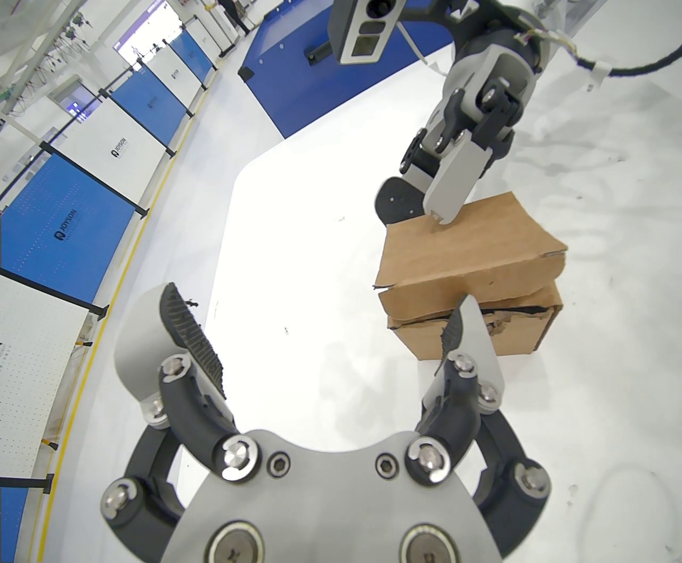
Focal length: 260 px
For this image, determine the depth of the carton @ 469,251. [mm]
~125 millimeters
Looking at this photo, is pixel 145,134 farther from the camera than pixel 261,299?
yes
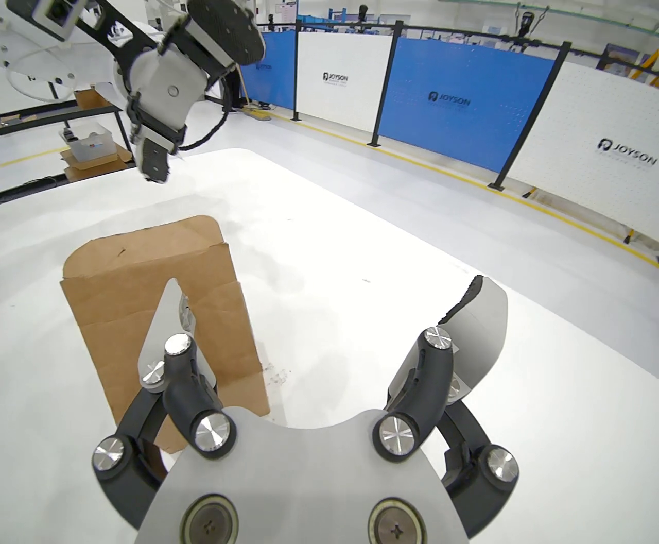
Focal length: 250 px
For this image, determine the depth of the carton @ 150,277. [mm]
~132 millimeters
Looking at this photo, is pixel 498,123 farther from the camera than pixel 529,29?
no
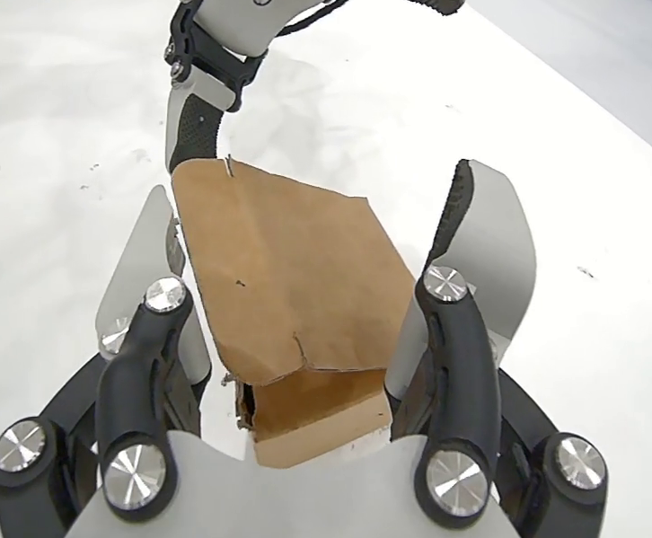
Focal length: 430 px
For this image, determine the depth of pixel 95,13. [mm]
~422 millimeters
Looking at this photo, is pixel 113,455 farther from the camera than pixel 448,40?
no
